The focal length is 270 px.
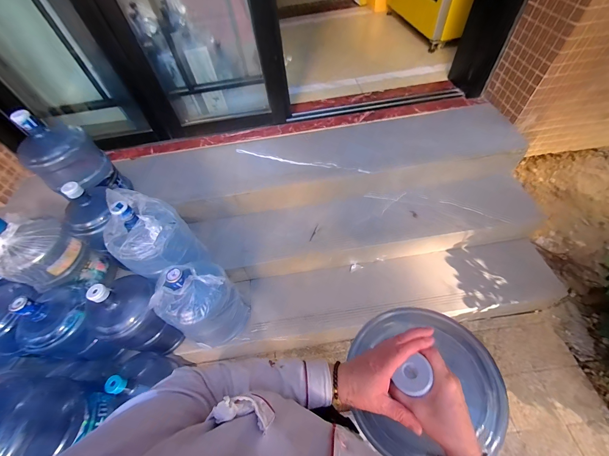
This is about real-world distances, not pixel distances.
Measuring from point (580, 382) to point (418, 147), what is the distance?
4.239 feet

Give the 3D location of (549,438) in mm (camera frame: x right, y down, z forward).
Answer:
(989, 851, 1073)

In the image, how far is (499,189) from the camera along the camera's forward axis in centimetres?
127.3

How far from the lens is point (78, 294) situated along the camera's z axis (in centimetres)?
115.2

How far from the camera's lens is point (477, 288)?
1.272 metres

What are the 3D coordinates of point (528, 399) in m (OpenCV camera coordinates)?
(0.967, 0.741, 1.144)

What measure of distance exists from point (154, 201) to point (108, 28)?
93.3 cm

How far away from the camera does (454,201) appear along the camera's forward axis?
1330 mm

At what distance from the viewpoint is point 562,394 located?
45.02 inches

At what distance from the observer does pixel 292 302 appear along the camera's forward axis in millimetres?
1441

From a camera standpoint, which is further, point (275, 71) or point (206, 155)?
point (206, 155)

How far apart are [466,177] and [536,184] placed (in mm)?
706

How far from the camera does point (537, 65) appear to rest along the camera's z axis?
4.012 ft

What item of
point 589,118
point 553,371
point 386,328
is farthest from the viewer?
point 589,118

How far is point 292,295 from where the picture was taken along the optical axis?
1444 millimetres

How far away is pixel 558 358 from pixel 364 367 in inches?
57.20

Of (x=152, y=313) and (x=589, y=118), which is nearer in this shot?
(x=152, y=313)

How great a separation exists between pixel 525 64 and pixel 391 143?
0.691 meters

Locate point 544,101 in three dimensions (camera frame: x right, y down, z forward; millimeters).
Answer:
(1154, -608, 1276)

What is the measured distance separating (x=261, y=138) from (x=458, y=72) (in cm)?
123.1

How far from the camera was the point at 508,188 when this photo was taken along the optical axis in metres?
1.264

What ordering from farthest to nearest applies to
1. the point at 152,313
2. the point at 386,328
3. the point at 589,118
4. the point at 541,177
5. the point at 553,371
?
1. the point at 541,177
2. the point at 589,118
3. the point at 553,371
4. the point at 152,313
5. the point at 386,328

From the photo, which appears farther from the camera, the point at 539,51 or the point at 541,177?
the point at 541,177
